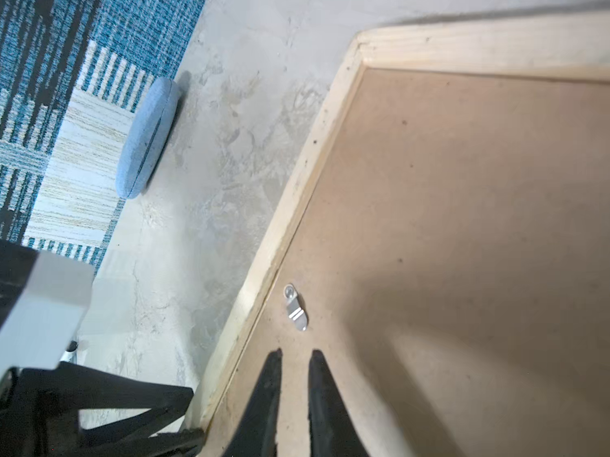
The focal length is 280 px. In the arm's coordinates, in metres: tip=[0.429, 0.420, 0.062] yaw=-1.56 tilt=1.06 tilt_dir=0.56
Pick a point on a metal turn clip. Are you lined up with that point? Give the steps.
Metal turn clip: at (295, 307)
Going straight down, the gripper lands at: (340, 362)
Error right in the picture ≈ -0.025 m
Error up in the picture ≈ 0.021 m
Picture right, in the arm's axes = (cos(yaw), sin(yaw)) = (cos(-1.56), sin(-1.56)) = (0.011, -1.000)
Picture up, in the arm's axes = (-sin(yaw), cos(yaw)) = (1.000, 0.011)
Move = error right × picture right + error up × picture up = -0.025 × (0.011, -1.000) + 0.021 × (1.000, 0.011) = (0.021, 0.025) m
New position = tip + move = (0.429, 0.420) + (0.021, 0.025) = (0.450, 0.445) m
Distance to move = √(0.021² + 0.025²) = 0.033 m
Lined up (within 0.02 m)? 0.033 ≥ 0.02, so no
